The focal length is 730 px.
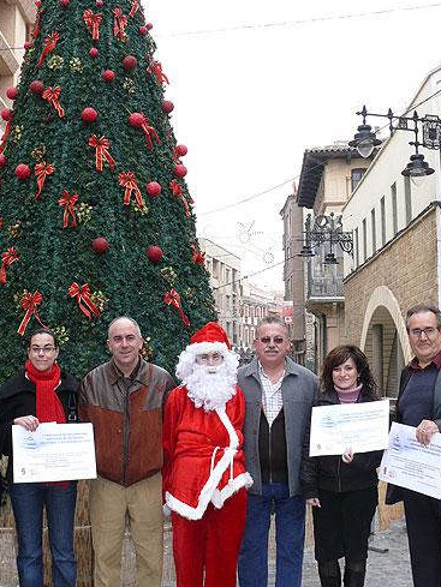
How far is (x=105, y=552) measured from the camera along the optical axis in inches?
176

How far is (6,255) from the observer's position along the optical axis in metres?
5.84

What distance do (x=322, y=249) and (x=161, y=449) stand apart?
3033cm

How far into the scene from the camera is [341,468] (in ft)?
14.5

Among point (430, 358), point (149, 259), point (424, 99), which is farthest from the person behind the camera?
point (424, 99)

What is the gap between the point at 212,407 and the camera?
14.7 feet

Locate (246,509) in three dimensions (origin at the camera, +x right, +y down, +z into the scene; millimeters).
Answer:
(173, 1416, 4744)

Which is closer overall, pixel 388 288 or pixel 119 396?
pixel 119 396

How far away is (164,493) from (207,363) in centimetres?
89

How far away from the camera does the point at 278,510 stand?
4781 millimetres

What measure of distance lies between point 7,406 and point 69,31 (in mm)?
3372

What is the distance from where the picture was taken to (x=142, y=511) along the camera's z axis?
4.47 metres

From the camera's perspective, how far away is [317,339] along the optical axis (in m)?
40.8

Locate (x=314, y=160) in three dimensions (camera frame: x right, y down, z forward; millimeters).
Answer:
(4214, -5999, 33281)

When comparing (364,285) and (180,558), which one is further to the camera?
(364,285)

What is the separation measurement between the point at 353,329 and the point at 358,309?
1.32m

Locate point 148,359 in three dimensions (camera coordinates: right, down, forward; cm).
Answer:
(-58, 54, 588)

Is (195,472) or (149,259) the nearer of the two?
(195,472)

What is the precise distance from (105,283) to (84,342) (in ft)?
1.61

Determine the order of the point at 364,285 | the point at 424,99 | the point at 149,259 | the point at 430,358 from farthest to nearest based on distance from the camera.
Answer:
the point at 364,285
the point at 424,99
the point at 149,259
the point at 430,358

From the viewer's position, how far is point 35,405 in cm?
446

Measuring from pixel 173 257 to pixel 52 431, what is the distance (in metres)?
2.33

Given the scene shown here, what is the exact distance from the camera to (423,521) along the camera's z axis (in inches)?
172
